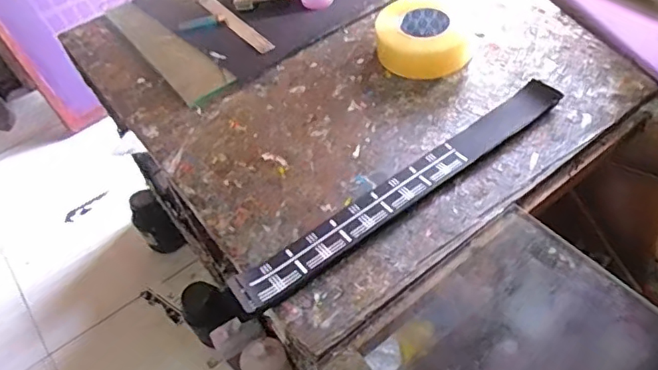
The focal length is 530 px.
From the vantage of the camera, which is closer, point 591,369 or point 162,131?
point 162,131

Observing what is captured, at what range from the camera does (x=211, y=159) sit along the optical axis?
2.415ft

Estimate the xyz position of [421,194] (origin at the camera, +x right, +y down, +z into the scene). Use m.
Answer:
(0.115, 0.012, 0.645)

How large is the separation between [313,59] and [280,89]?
0.084 meters

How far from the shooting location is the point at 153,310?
132.4cm

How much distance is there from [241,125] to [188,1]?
0.326m

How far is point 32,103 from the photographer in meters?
1.896

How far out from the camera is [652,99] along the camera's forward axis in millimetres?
715

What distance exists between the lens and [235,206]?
2.233ft

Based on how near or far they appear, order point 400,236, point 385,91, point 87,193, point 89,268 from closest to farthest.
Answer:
point 400,236 → point 385,91 → point 89,268 → point 87,193

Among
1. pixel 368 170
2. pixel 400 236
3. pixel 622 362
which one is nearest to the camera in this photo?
pixel 400 236

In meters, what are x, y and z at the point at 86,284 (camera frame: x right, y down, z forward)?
(-0.626, 0.263, 1.431)

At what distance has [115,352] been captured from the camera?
143.8 centimetres

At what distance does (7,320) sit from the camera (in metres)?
1.649

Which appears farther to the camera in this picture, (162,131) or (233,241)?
(162,131)

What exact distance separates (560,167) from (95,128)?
158.7 centimetres

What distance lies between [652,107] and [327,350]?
1.814 feet

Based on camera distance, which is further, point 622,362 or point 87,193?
point 87,193

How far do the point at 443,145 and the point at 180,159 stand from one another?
35.9cm

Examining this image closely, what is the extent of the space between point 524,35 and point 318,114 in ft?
1.162

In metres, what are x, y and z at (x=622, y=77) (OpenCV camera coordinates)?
(0.421, -0.154, 0.734)

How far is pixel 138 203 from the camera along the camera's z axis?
4.424 ft

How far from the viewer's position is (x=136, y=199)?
1348mm
